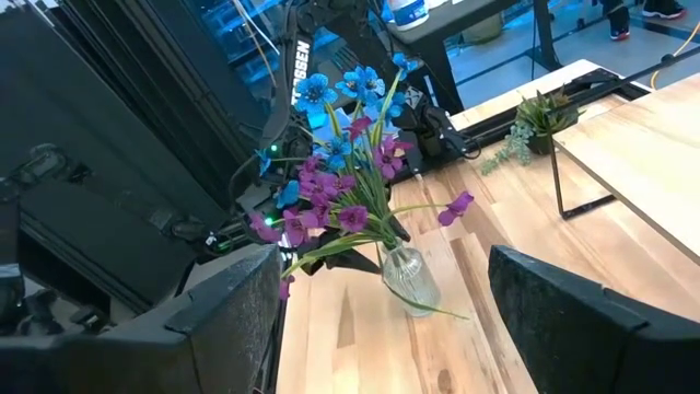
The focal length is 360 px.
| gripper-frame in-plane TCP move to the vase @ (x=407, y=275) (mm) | 55 right, then 203 down |
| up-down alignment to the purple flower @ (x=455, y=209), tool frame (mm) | 56 down |
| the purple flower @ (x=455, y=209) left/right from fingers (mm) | 70 right |
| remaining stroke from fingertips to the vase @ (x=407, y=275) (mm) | 304 |
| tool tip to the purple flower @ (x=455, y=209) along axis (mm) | 173 |
